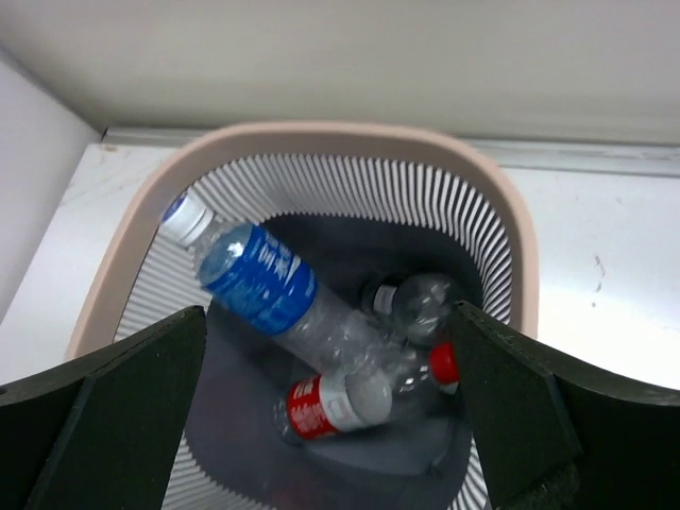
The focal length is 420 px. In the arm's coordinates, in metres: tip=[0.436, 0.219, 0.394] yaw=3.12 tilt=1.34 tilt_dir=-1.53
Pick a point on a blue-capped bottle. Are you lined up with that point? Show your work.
Blue-capped bottle: pixel (244, 266)
Where the gripper would land if lowered vertically: (404, 399)
Gap right in the picture ≈ -0.087 m
Gap up in the picture ≈ 0.072 m
Picture right, in the arm's axes = (cos(yaw), sin(yaw)) = (cos(3.12), sin(3.12)) = (-1.000, 0.022)
Picture up, in the arm's axes = (-sin(yaw), cos(yaw)) = (-0.022, -1.000)
Move = gap right × picture right + gap up × picture up = -0.087 × (-1.000, 0.022) + 0.072 × (-0.022, -1.000) = (0.085, -0.074) m
New position = tip + move = (0.436, 0.219) + (0.085, -0.074) = (0.521, 0.145) m
Distance to move = √(0.085² + (-0.074)²) = 0.113 m
Lined up (within 0.02 m)? 0.113 ≥ 0.02, so no
